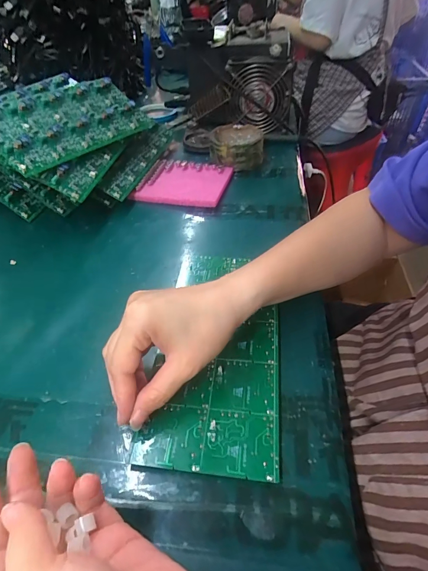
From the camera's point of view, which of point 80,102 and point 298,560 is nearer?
point 298,560

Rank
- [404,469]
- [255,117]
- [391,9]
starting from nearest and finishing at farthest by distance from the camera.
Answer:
[404,469], [255,117], [391,9]

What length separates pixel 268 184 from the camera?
0.524 metres

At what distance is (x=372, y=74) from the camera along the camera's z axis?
1.010 meters

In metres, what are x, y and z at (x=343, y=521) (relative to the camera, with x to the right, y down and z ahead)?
(0.085, 0.154, 0.218)

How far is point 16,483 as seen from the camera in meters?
0.180

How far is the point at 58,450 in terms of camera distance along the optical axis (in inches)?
10.13

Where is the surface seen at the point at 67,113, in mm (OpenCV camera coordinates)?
(-201, -235, 456)

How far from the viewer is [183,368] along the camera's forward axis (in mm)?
240

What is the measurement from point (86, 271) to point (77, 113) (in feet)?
0.772

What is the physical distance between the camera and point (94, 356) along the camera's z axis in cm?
31.0

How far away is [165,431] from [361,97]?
1160 millimetres

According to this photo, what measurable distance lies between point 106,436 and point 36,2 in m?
0.748

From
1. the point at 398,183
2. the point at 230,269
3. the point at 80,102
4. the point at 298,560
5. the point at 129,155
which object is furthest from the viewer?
the point at 129,155

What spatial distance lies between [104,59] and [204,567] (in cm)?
85.8

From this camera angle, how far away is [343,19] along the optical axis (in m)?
0.935

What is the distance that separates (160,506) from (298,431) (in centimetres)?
11.3

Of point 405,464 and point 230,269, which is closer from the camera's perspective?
point 405,464

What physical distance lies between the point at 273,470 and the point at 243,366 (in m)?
0.085

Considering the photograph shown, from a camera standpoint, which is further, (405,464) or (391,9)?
(391,9)

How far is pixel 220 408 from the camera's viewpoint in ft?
0.870

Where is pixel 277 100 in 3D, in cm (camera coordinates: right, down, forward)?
(11.5, -33.5, 60.3)

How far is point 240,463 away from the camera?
235 millimetres
